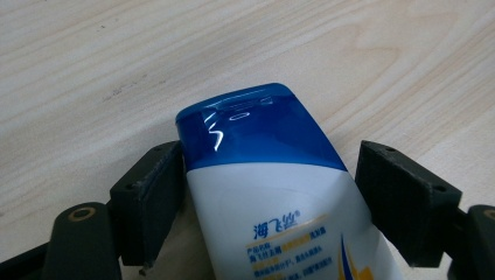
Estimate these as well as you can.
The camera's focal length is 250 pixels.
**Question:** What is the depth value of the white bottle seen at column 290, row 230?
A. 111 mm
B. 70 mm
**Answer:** B

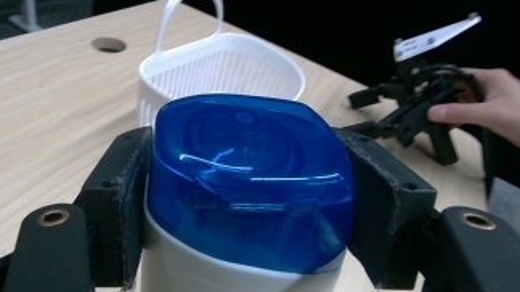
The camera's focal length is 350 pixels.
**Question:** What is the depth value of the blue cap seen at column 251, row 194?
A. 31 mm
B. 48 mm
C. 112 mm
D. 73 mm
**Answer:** D

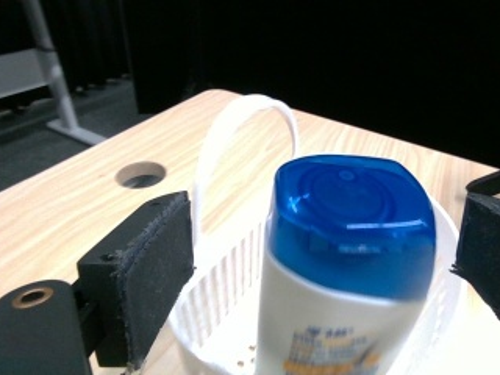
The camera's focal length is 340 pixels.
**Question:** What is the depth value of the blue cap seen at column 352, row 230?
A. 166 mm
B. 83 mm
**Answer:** B

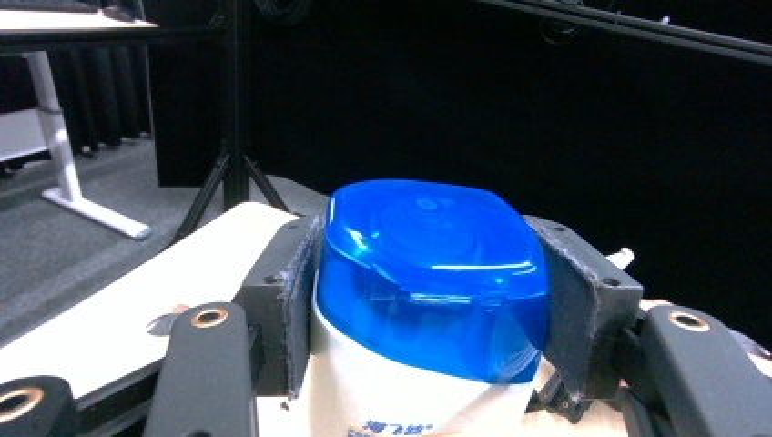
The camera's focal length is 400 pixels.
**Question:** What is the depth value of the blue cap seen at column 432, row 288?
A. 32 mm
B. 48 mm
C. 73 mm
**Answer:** C

